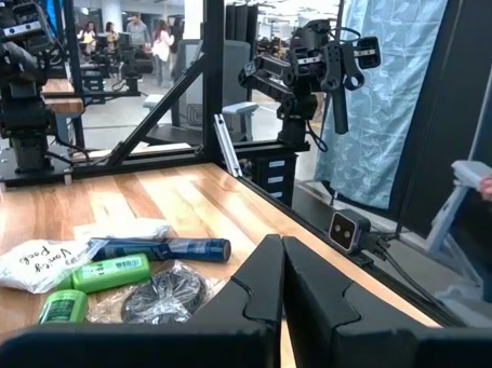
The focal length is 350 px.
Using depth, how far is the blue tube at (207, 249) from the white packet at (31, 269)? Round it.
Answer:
8 in
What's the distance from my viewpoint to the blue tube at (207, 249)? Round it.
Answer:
17 in
